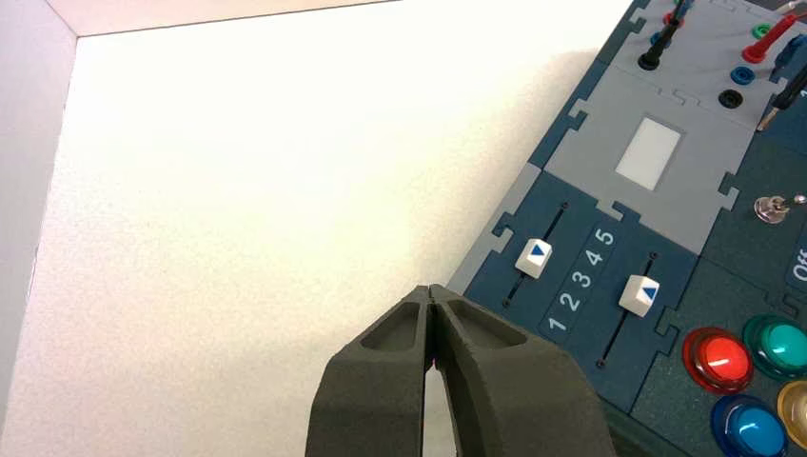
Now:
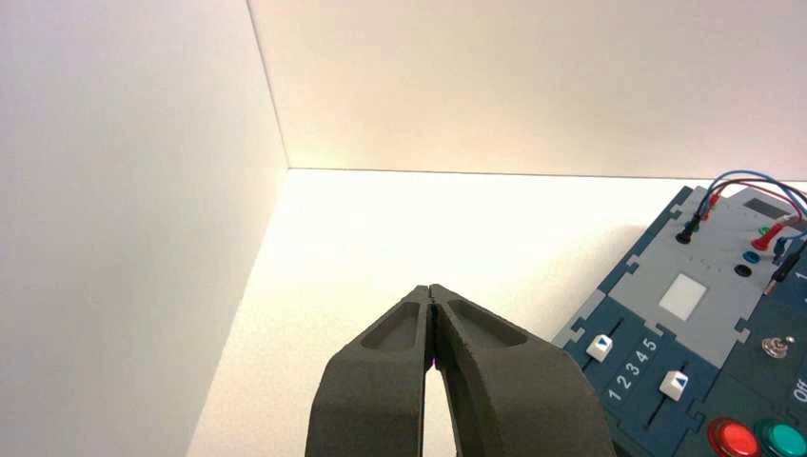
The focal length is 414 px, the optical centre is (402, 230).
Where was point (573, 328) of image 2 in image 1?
[495, 232]
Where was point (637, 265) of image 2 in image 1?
[584, 114]
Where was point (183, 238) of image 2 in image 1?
out of view
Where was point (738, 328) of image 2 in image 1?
[723, 190]
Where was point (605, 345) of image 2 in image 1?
[542, 254]
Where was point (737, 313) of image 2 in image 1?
[721, 167]
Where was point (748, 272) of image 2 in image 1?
[738, 101]
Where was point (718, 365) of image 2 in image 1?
[697, 249]
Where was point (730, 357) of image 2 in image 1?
[712, 235]
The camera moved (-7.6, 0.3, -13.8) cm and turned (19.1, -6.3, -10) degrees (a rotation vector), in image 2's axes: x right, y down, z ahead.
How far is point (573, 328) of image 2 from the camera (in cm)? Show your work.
Same point in image 1: (495, 232)
Lens distortion: small
With the camera's turn undone = (495, 232) rotated by (-19.1, 6.3, 10) degrees = (538, 400)
Disparity in y = 400 − 328 = 72 px
Pixels from centre = 400 − 230 = 170 px
Depth = (focal length × move down − pixels from centre × move ahead) ÷ disparity = (414 × 0.3 − 170 × (-13.8)) ÷ 72 = (124.2 − (-2346)) ÷ 72 = 2470.2 ÷ 72 = 34.3 cm
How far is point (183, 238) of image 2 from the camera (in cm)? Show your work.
Same point in image 1: out of view, so can't triangulate
Depth by eye ≈ 36.0 cm
